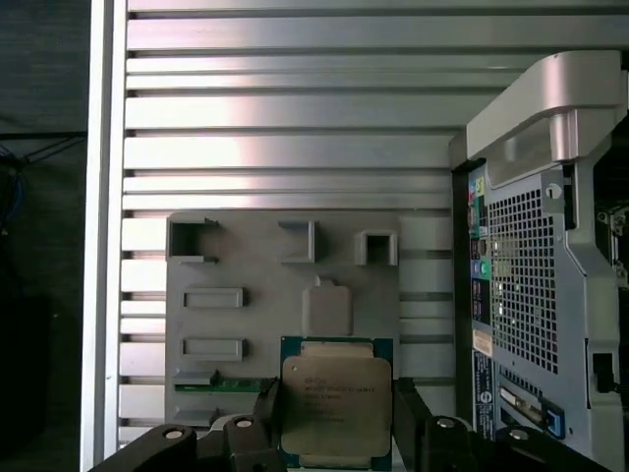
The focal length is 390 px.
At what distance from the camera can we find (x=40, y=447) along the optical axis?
1192mm

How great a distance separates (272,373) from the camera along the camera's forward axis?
14.18 inches

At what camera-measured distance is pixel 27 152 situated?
3.818 ft

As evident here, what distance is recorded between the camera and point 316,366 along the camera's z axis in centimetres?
15.3

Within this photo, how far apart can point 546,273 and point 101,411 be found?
1.301 feet

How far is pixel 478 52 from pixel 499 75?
0.031 m

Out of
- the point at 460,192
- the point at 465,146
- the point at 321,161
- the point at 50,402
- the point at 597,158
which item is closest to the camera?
the point at 597,158

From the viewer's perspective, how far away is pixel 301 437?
0.151 m

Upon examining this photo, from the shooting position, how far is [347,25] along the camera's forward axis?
382mm

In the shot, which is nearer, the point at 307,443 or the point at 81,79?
the point at 307,443

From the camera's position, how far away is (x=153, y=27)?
0.386m

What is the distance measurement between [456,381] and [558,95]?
0.816 ft

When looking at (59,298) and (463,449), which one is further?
(59,298)

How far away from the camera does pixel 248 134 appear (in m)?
0.379

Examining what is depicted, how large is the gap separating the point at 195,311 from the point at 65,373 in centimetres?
111.7

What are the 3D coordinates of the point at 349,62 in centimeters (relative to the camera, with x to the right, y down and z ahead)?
(3.6, -17.4, 38.0)

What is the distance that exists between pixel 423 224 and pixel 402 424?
26.2 cm

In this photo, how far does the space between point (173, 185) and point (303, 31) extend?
0.197 m

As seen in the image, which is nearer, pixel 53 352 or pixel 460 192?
pixel 460 192

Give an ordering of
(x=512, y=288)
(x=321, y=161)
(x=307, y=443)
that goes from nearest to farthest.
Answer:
1. (x=307, y=443)
2. (x=512, y=288)
3. (x=321, y=161)

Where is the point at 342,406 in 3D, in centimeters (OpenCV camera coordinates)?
(1.2, 6.5, 15.1)

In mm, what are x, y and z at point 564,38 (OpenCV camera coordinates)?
(246, -196, 377)

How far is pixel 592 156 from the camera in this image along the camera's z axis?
215 mm
